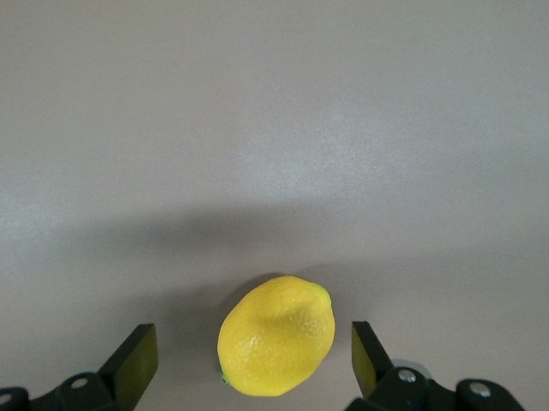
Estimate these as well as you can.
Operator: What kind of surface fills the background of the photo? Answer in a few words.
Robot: A plain, smooth grey surface
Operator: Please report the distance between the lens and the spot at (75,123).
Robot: 9.7 in
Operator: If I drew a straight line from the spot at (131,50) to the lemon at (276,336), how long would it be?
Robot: 8.9 in
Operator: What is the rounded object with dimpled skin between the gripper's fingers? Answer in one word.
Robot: Lemon
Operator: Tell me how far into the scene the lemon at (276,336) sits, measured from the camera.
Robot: 7.8 in
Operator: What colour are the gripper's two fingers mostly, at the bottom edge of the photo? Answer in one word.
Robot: Black
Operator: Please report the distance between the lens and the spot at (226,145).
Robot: 9.7 in
